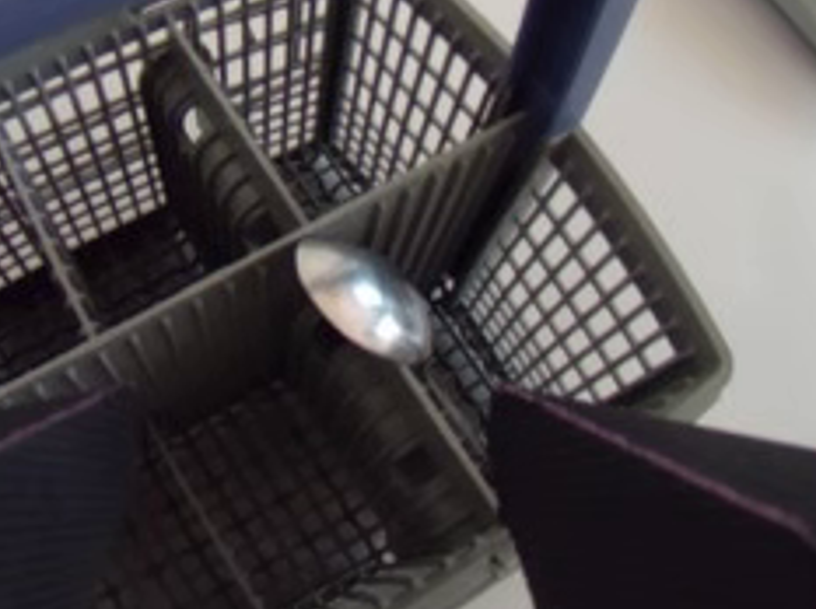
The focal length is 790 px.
the spoon span: 3.5 cm
